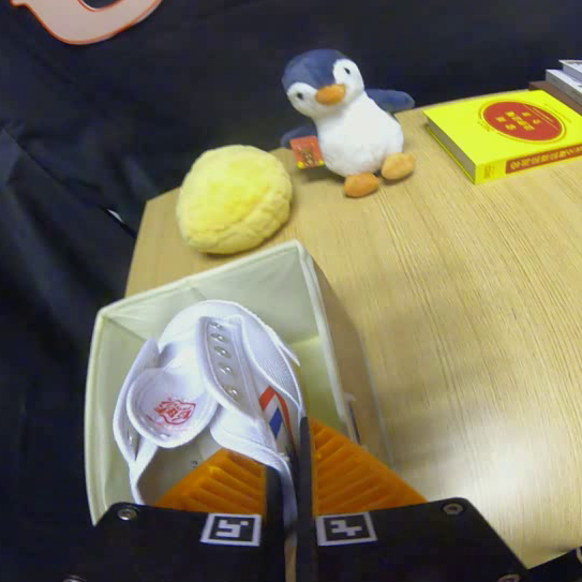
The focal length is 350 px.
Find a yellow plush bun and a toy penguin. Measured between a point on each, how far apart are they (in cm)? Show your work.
Yellow plush bun: at (234, 198), depth ~ 40.5 cm
Toy penguin: at (349, 123), depth ~ 39.7 cm
Offset across the image ~ 18.1 cm
Depth offset = 40.5 - 39.7 = 0.8 cm
Straight-line distance = sqrt(offset across the image**2 + depth offset**2) = sqrt(18.1**2 + 0.8**2) = 18.1 cm
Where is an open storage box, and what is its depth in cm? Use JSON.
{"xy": [277, 289], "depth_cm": 27.4}
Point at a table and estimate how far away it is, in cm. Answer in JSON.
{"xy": [554, 308], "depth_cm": 28.6}
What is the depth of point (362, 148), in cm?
41.2
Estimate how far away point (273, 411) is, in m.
0.133
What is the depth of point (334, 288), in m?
0.403
